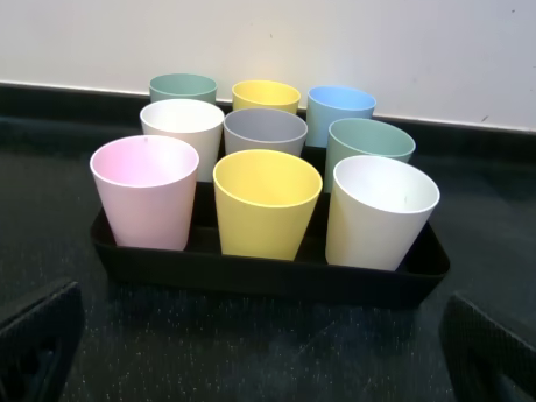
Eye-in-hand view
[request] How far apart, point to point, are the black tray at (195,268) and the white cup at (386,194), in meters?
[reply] 0.16 m.
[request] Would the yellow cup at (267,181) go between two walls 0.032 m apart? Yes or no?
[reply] No.
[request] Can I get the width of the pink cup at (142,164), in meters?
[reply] 0.06 m.
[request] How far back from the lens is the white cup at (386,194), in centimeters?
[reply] 30 cm.
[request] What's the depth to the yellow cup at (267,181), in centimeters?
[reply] 29 cm.
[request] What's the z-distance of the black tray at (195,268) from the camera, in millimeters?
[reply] 267 mm.
